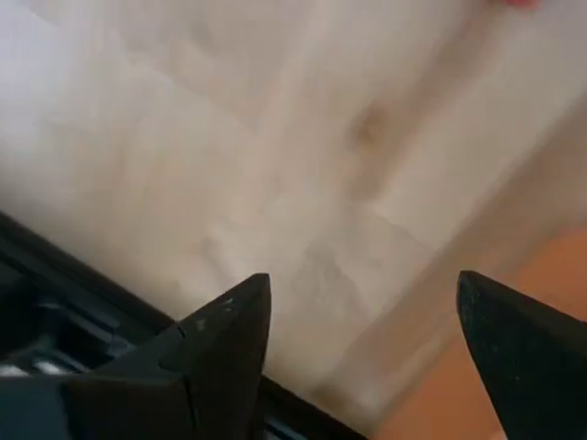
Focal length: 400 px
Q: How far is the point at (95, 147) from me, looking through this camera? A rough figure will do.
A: Roughly 19 cm from the viewpoint.
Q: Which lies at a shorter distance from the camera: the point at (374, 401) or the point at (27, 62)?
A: The point at (27, 62), by the look of it.
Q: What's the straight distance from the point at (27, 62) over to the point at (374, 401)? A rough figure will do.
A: About 23 cm.
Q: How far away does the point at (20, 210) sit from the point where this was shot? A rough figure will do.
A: Approximately 22 cm.
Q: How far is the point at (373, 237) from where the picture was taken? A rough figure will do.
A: Somewhere near 17 cm.
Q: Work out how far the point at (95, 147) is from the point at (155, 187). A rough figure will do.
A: 3 cm or so.
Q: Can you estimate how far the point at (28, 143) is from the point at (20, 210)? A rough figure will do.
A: Roughly 4 cm in a straight line.
